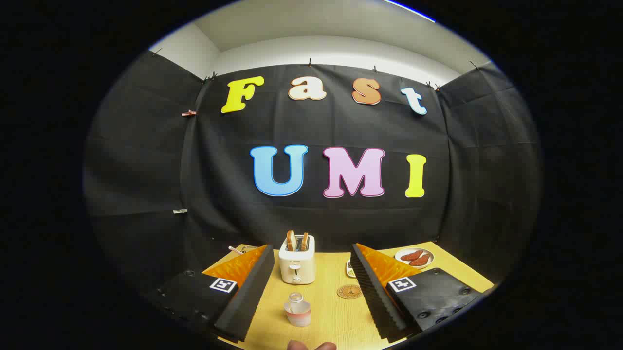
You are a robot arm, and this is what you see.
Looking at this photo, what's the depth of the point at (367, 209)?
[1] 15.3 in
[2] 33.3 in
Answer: 2
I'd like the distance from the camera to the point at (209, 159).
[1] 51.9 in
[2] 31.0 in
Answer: 2
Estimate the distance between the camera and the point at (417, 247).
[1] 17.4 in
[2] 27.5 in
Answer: 2
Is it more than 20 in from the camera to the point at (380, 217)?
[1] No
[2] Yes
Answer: 2
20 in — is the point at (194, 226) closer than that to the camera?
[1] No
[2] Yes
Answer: 1
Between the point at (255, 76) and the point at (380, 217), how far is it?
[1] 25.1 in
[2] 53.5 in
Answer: 2
